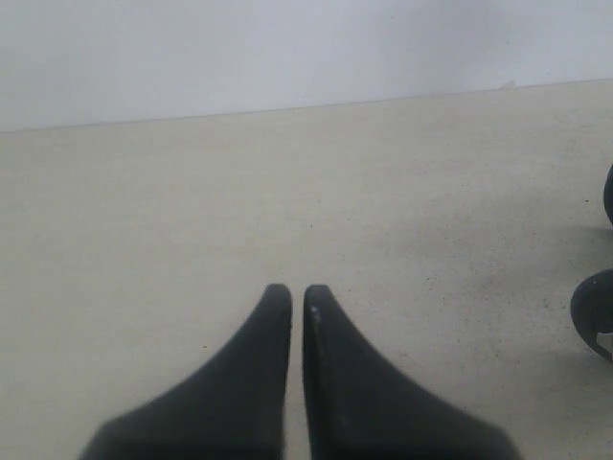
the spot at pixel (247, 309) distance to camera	341 millimetres.
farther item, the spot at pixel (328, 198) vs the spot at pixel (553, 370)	The spot at pixel (328, 198).
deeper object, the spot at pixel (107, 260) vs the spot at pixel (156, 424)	The spot at pixel (107, 260).
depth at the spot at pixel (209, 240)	412 millimetres.
